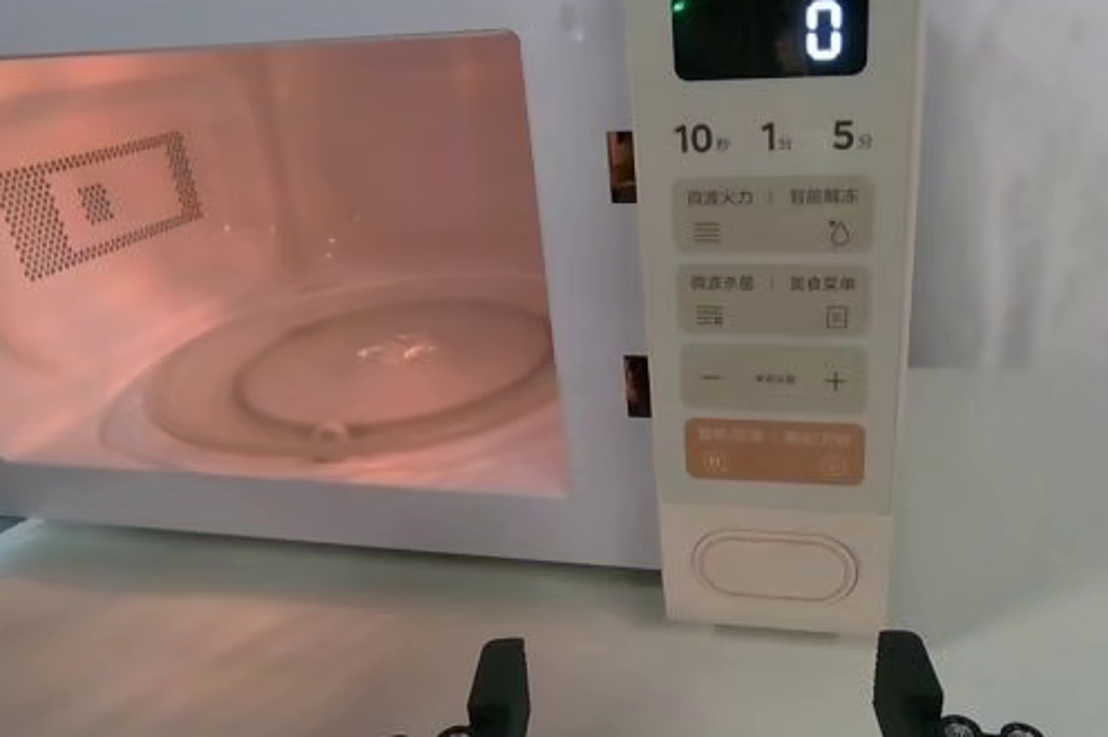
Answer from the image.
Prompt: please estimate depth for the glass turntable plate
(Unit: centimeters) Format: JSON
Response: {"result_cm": 45.7}

